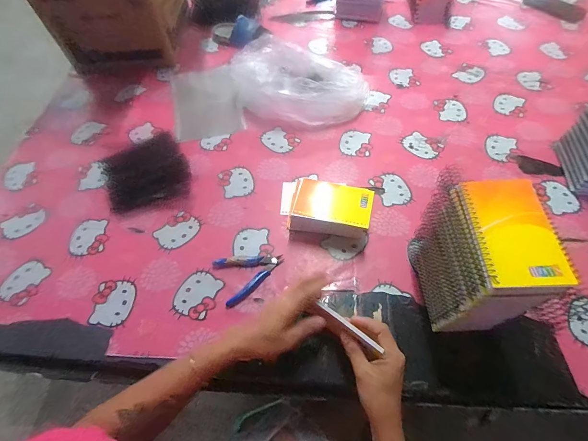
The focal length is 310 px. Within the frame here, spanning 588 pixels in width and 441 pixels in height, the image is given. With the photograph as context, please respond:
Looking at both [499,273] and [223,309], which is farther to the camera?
[223,309]

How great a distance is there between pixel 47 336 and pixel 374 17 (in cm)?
115.2

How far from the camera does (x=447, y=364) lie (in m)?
0.480

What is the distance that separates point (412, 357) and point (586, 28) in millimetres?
1108

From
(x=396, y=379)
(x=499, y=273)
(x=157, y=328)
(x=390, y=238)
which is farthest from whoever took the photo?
(x=390, y=238)

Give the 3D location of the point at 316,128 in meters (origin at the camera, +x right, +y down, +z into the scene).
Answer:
(0.052, -0.213, 0.727)

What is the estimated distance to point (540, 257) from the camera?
1.071ft

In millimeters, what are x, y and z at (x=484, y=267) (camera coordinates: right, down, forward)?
(199, 49, 327)

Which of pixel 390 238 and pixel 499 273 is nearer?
pixel 499 273

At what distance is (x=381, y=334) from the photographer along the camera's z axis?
0.425 m

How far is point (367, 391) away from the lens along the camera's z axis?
404 millimetres

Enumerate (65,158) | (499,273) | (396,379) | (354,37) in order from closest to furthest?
(499,273)
(396,379)
(65,158)
(354,37)

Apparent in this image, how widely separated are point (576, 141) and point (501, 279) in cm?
48.8

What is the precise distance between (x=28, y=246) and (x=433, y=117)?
90.5 cm

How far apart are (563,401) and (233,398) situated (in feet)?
3.799

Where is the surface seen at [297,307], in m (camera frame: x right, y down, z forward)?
(0.004, 0.121, 0.439)

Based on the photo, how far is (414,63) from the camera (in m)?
0.861

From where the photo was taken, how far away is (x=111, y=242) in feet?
1.983

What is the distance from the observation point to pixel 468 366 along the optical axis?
47.7cm

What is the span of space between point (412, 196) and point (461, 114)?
0.932ft

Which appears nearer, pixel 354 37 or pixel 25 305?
pixel 25 305

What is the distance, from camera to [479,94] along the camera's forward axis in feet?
2.574

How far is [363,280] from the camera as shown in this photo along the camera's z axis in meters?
0.543
